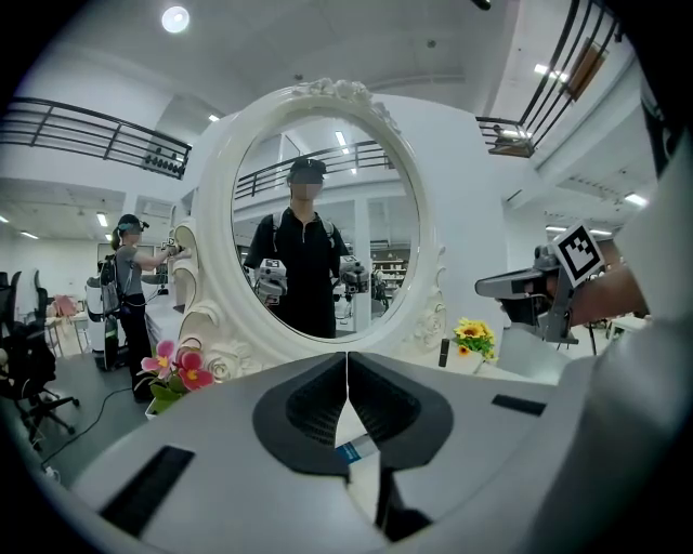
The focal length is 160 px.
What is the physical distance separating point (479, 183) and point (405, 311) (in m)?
0.756

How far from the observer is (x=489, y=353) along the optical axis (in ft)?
1.279

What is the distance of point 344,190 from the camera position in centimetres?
277.4

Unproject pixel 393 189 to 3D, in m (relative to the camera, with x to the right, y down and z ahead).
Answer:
(0.809, -1.483, 2.570)

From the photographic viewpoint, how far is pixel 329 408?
0.084 meters

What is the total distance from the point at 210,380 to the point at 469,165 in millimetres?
1138

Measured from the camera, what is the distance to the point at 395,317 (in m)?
0.387

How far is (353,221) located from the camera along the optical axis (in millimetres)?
2766

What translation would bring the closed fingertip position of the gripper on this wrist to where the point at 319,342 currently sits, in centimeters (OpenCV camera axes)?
(-5.9, 7.6, 19.1)

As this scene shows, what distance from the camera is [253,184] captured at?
3.286m

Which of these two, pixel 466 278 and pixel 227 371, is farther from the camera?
pixel 466 278

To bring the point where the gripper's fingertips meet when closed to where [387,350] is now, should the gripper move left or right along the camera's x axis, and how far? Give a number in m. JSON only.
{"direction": "right", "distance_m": 0.086}

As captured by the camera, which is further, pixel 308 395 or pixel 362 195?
pixel 362 195

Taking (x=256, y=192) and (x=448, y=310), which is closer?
(x=448, y=310)

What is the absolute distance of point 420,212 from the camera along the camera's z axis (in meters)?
0.428

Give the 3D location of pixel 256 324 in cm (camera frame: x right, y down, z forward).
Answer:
(-13.9, 7.5, 22.8)

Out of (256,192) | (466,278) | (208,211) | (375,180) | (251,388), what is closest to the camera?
(251,388)

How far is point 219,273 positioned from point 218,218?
83 millimetres

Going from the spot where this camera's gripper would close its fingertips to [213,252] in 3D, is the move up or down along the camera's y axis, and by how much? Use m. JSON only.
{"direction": "up", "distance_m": 0.087}

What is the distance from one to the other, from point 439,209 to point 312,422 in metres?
0.810

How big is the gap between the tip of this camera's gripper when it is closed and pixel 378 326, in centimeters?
28.9

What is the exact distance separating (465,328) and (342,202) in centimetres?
279.8

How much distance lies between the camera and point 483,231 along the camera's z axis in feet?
1.991

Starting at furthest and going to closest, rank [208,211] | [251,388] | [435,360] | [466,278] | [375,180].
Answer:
[375,180]
[466,278]
[435,360]
[208,211]
[251,388]

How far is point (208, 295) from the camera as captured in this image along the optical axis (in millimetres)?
201

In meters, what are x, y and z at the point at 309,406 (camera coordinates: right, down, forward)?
(-0.018, 0.065, 0.067)

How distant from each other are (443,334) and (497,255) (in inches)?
19.66
